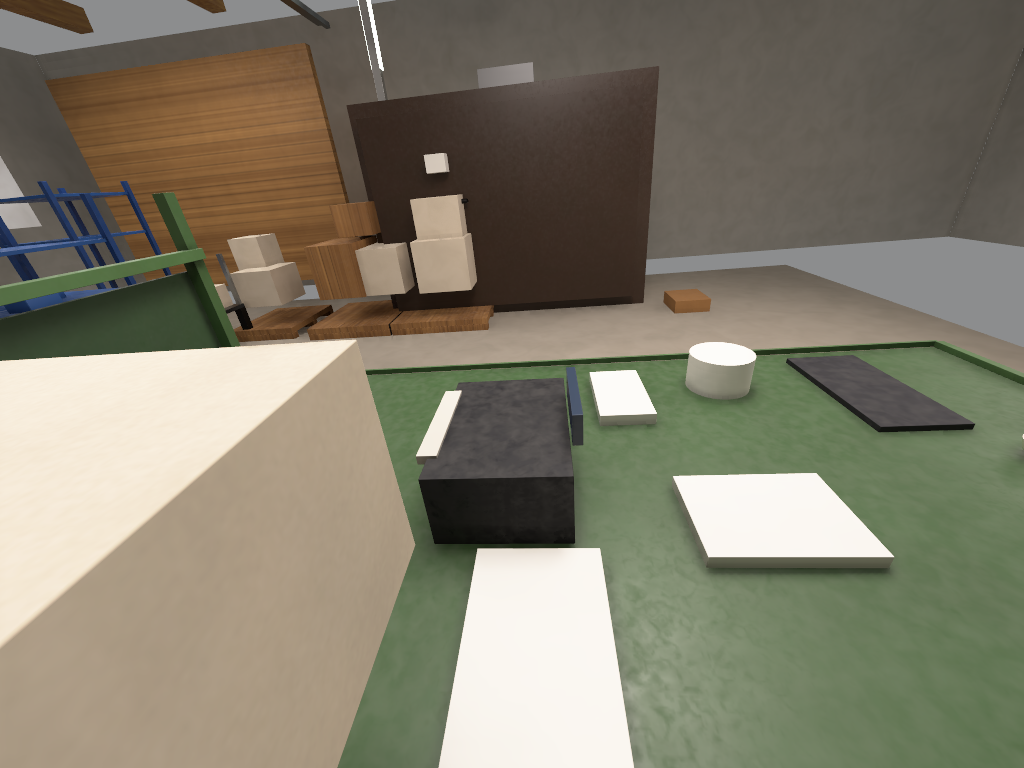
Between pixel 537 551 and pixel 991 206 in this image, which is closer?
pixel 537 551

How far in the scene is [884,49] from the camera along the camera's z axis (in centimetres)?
674.6

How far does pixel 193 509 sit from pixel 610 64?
927.3cm

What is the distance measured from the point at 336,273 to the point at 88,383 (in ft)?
17.913

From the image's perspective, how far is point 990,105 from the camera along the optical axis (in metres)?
6.990

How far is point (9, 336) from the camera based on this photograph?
1.298 m

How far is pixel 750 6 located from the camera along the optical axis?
661.5 centimetres

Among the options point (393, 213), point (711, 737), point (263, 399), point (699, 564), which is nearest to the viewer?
point (263, 399)

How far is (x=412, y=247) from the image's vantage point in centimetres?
494.9

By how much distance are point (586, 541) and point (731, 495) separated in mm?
448

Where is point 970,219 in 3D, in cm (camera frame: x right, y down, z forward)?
(888.2, -318.7, 756.0)

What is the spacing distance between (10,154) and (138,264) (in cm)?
1030.0

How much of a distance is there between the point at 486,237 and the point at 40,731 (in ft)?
18.400

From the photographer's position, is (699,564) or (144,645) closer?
(144,645)

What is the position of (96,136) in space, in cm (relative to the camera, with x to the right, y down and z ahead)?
(-677.0, -403.3, 635.9)

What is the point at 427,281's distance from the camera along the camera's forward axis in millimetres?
5137

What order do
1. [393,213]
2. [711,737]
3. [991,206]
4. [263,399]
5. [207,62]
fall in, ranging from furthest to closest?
1. [991,206]
2. [207,62]
3. [393,213]
4. [711,737]
5. [263,399]

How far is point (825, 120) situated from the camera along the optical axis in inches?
285.63

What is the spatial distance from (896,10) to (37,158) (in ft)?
51.979

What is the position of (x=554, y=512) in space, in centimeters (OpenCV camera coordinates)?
(11.2, 33.9, 103.0)

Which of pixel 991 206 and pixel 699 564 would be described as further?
pixel 991 206

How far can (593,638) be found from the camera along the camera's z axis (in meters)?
0.806

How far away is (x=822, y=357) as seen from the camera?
187.8 cm
